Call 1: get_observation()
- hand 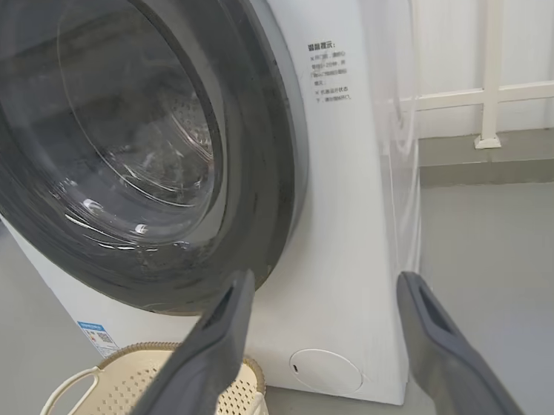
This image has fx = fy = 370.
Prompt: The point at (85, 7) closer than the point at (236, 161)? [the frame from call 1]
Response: no

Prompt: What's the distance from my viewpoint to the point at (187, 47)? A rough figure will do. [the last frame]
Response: 30 cm

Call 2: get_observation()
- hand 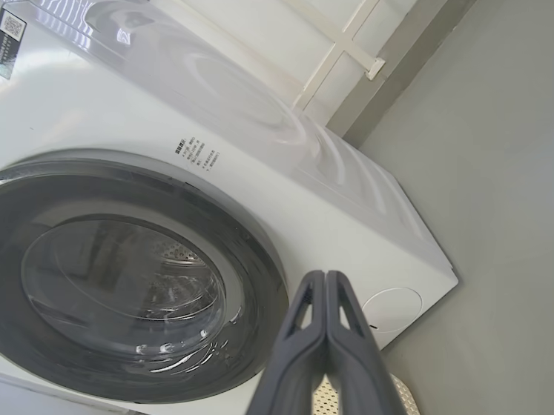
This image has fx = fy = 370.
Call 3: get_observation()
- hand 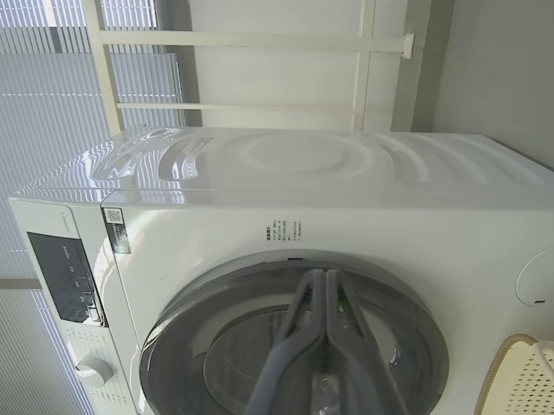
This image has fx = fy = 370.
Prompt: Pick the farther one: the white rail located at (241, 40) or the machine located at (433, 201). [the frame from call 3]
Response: the white rail

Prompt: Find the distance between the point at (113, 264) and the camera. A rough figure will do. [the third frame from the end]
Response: 49 cm

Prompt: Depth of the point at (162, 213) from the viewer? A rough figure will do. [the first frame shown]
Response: 49 cm

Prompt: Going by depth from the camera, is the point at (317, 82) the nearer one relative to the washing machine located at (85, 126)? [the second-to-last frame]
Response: no

